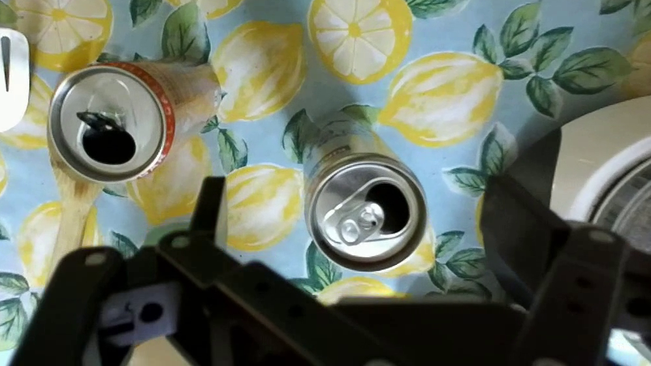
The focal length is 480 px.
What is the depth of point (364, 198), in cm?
21.6
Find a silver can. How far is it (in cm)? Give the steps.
Pixel: (364, 194)
Edge pixels: (312, 238), (398, 159)
Span in pixels = √((398 − 312)² + (238 − 159)²) = 117 px
Real span ≈ 5.3 cm
Depth = focal length × real span ÷ span in pixels = 480 × 5.3 ÷ 117 = 21.7 cm
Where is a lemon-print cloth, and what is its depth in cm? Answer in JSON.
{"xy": [460, 57], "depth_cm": 35.1}
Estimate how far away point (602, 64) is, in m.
0.346
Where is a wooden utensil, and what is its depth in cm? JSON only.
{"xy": [79, 192], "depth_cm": 37.8}
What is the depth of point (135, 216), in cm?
39.0
